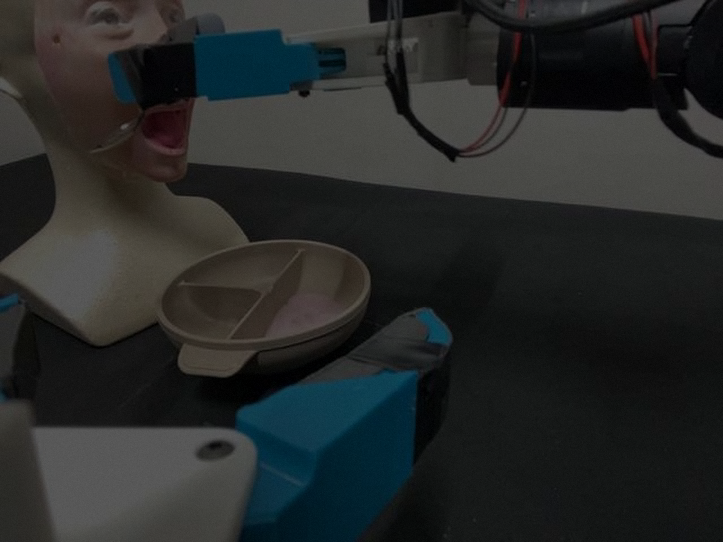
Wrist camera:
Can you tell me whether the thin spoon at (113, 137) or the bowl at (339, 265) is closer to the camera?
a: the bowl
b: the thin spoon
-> b
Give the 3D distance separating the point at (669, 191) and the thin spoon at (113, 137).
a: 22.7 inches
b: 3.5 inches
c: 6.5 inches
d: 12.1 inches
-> a
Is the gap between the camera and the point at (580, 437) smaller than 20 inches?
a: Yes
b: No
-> a
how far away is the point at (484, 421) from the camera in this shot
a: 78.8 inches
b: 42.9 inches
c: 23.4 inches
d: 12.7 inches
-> d
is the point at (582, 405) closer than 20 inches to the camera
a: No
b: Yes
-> b
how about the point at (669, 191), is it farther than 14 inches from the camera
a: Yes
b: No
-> a
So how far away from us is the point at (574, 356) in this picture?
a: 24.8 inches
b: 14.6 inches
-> b
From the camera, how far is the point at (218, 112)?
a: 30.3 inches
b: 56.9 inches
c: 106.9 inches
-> a
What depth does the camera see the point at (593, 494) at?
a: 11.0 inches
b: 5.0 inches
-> a
